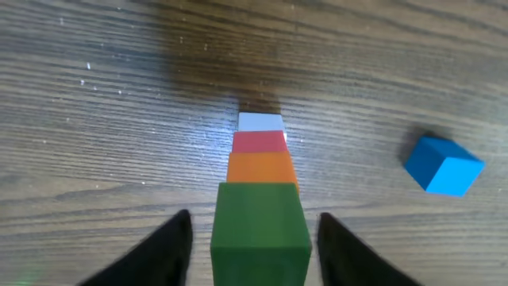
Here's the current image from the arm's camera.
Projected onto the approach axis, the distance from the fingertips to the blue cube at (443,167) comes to 2.3 inches.
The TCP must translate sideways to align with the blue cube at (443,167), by 4.2 inches right.
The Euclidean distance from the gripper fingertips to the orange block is 0.8 inches.
